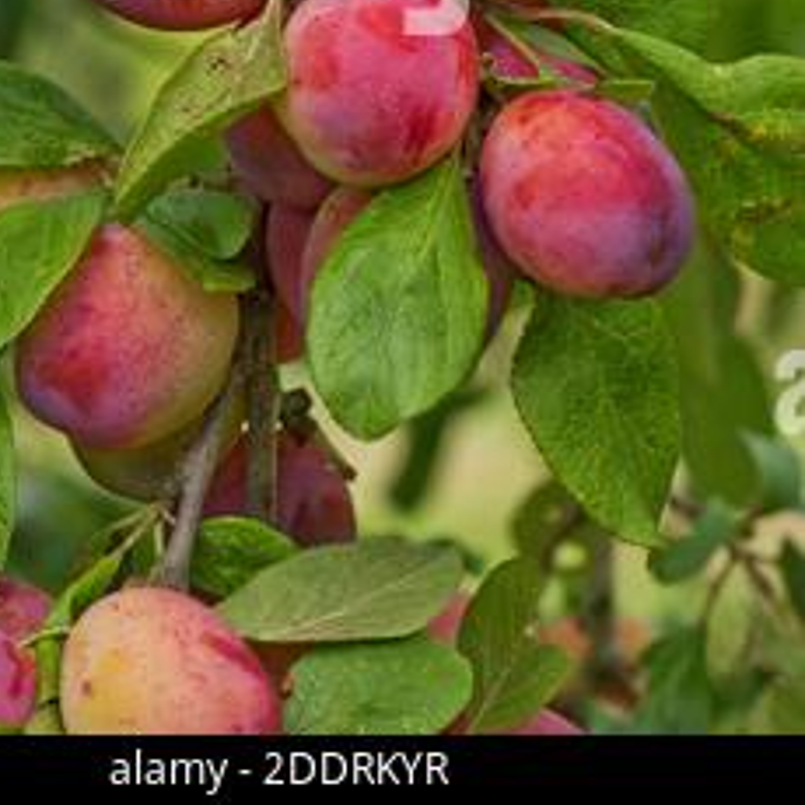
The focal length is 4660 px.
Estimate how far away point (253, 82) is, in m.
0.890
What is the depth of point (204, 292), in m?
0.946
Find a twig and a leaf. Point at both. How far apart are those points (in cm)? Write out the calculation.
Twig: pixel (201, 477), depth ~ 93.2 cm
Leaf: pixel (400, 306), depth ~ 89.0 cm
Gap in the image plane ~ 5.4 cm
Depth gap = 93.2 - 89.0 = 4.2 cm
Straight-line distance = sqrt(gap in the image plane**2 + depth gap**2) = sqrt(5.4**2 + 4.2**2) = 6.8 cm
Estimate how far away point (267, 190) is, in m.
0.942
